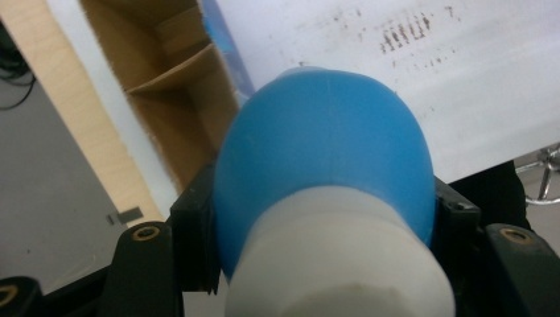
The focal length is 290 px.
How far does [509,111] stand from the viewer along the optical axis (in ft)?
1.375

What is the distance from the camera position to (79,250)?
124.4cm

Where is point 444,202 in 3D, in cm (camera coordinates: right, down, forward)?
(4.7, 1.2, 8.1)

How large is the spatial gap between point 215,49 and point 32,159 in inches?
51.35

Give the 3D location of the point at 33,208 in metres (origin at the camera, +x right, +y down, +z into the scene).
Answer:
(-1.044, 0.208, 1.203)

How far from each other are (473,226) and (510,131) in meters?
0.460

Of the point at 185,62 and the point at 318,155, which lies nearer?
the point at 318,155

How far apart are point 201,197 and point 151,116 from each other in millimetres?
249

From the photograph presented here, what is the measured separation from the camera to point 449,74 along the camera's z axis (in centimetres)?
41.0

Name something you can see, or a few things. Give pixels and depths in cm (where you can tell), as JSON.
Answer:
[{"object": "blue bottle", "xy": [324, 151], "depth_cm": 7.0}, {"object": "open carton", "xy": [176, 86]}]

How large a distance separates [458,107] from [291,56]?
0.259 m

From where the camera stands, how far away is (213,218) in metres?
0.081

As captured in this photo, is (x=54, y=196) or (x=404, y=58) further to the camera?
(x=54, y=196)

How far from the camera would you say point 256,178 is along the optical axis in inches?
2.87

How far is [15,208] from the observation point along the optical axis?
1.207 metres

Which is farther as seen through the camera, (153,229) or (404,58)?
(404,58)

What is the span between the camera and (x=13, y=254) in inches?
49.61

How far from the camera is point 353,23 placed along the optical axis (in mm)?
399
